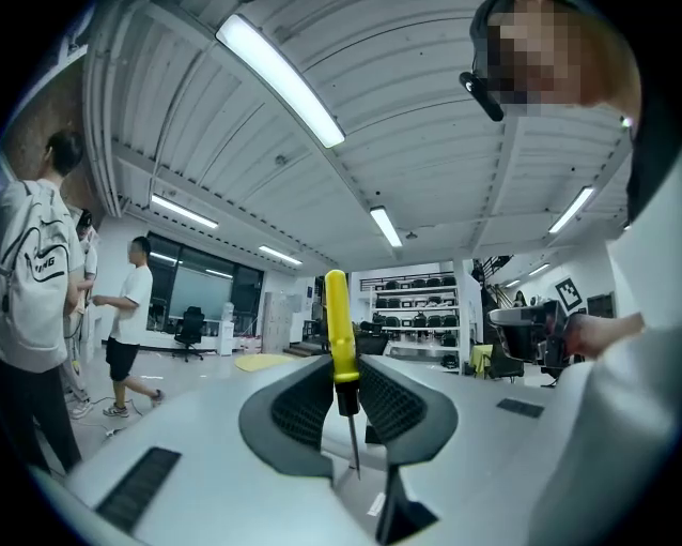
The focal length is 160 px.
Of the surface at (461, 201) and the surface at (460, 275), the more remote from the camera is the surface at (460, 275).
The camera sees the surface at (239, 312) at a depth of 437 cm.
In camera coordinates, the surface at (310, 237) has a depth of 361 cm.
